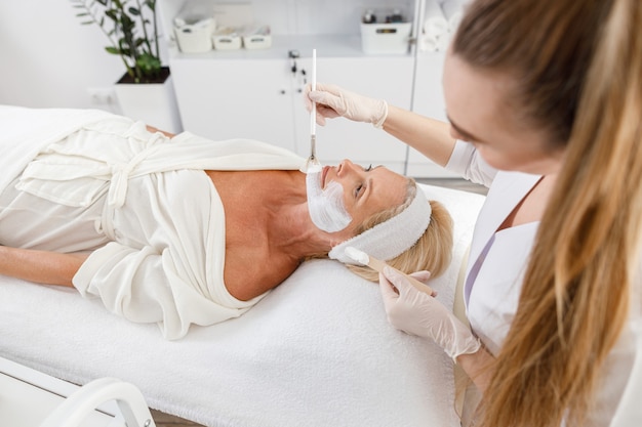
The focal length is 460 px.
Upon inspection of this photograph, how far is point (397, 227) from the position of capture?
1.28 metres

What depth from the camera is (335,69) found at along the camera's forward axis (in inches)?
87.3

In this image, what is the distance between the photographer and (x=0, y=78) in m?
2.84

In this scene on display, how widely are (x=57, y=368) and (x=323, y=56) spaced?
171 centimetres

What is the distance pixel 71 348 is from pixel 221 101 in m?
1.52

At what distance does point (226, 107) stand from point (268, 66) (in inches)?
12.6

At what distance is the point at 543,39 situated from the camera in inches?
19.9

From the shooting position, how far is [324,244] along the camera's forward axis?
4.47ft

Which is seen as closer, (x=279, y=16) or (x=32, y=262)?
(x=32, y=262)

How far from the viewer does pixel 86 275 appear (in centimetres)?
121

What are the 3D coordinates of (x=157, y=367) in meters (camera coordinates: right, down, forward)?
(-0.40, 0.38, 1.13)

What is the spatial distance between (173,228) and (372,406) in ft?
2.34

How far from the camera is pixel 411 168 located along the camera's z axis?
8.23ft

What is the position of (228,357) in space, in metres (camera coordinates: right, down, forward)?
(-0.23, 0.36, 1.13)

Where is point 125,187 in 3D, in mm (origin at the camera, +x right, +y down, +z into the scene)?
(-583, -77, 1369)

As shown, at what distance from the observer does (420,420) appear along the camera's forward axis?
39.3 inches

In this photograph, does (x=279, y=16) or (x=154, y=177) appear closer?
(x=154, y=177)

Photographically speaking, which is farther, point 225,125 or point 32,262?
point 225,125

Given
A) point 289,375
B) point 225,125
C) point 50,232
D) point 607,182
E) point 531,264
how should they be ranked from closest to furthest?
point 607,182 < point 531,264 < point 289,375 < point 50,232 < point 225,125

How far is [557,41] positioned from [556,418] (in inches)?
23.0

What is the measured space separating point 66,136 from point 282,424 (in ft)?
3.71

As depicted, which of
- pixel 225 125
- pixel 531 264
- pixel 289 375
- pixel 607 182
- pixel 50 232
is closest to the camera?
pixel 607 182

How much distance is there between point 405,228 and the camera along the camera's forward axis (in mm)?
1287
